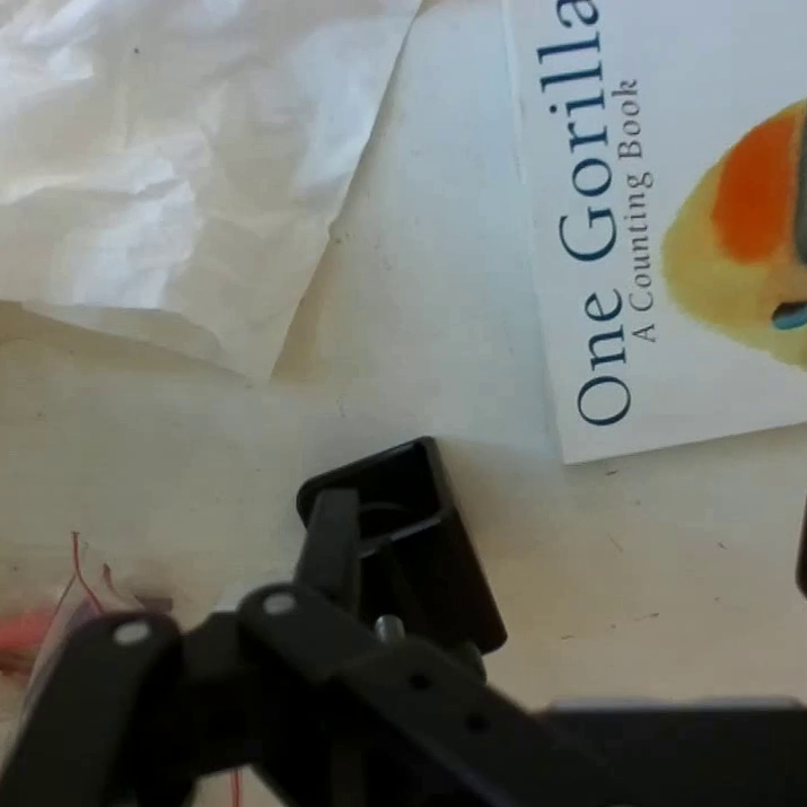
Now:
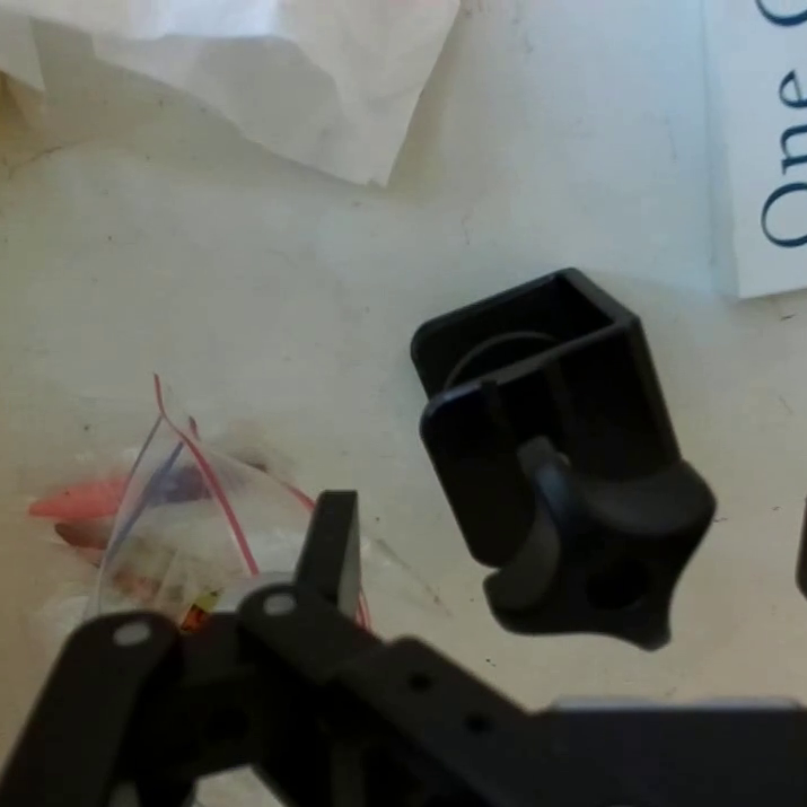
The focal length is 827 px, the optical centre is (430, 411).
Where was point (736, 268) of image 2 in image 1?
[560, 441]
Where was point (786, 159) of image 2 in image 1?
[594, 359]
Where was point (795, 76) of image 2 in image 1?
[596, 297]
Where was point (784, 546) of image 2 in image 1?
[622, 659]
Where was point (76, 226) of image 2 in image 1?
[9, 405]
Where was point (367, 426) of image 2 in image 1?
[260, 564]
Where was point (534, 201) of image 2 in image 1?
[397, 384]
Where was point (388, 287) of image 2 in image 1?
[277, 451]
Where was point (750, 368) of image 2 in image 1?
[582, 514]
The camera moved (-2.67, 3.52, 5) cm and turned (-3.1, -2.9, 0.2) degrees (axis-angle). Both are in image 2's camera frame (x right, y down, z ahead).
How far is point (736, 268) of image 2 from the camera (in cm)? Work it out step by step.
In image 1: (560, 441)
Lens distortion: small
Without the rotation = (560, 441) rotated by (3.1, 2.9, -0.2) degrees = (603, 396)
Disparity in x = 603 − 736 = -133 px
Pixels from centre = 603 − 430 = 173 px
Depth = (focal length × move right − pixels from centre × move ahead) ÷ disparity = (827 × (-2.67) − 173 × 5) ÷ (-133) = (-2208.09 − 865) ÷ (-133) = -3073.09 ÷ (-133) = 23.1 cm
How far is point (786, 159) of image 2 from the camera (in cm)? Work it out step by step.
In image 1: (594, 359)
Lens distortion: small
Without the rotation = (594, 359) rotated by (3.1, 2.9, -0.2) degrees = (639, 312)
Disparity in y = 312 − 159 = 153 px
Pixels from centre = 312 − 411 = -99 px
Depth = (focal length × move down − pixels from centre × move ahead) ÷ disparity = (827 × 3.52 − (-99) × 5) ÷ 153 = (2911.04 − (-495)) ÷ 153 = 3406.04 ÷ 153 = 22.3 cm
